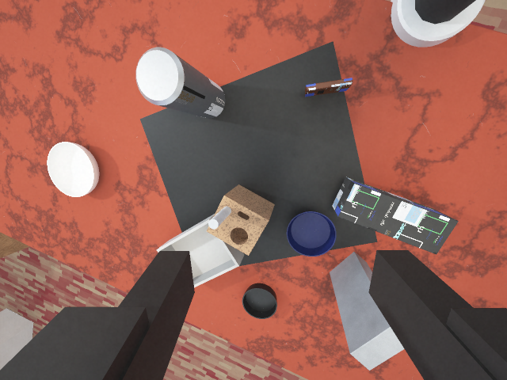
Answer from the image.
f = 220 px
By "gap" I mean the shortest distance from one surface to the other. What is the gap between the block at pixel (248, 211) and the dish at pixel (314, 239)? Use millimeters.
approx. 33mm
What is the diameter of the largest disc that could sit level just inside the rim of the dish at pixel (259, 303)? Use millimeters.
approx. 58mm
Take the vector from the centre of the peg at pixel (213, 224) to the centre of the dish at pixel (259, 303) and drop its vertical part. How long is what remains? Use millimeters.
approx. 192mm
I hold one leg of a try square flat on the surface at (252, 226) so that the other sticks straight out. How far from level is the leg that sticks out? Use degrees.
approx. 90°
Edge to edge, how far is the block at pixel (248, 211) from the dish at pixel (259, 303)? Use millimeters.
approx. 94mm
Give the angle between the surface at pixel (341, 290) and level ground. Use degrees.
approx. 90°
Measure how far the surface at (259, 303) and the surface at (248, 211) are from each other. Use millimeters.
approx. 213mm
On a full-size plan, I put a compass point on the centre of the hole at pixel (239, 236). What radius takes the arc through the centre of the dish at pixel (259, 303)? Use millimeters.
approx. 154mm
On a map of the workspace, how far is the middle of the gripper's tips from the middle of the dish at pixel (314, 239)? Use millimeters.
approx. 87mm
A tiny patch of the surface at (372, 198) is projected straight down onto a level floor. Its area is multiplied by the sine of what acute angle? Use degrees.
approx. 90°
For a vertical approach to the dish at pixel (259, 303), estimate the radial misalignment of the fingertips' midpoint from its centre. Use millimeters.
approx. 224mm
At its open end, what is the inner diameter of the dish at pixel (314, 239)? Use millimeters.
approx. 71mm
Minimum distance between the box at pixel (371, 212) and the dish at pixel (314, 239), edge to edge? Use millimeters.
approx. 15mm
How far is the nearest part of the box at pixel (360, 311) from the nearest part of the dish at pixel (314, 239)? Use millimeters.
approx. 36mm
